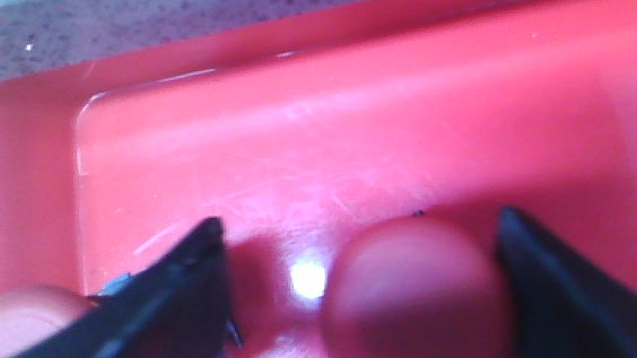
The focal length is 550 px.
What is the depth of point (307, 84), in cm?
19.6
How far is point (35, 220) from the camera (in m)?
0.193
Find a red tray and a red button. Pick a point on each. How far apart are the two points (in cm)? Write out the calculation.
Red tray: at (395, 116), depth ≈ 19.0 cm
Red button: at (418, 304), depth ≈ 10.4 cm
Gap across the image ≈ 3.3 cm
Depth gap = 19.0 - 10.4 = 8.6 cm
Total distance = √(gap across the image² + depth gap²) = √(3.3² + 8.6²) = 9.2 cm
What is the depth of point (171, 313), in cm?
9.5
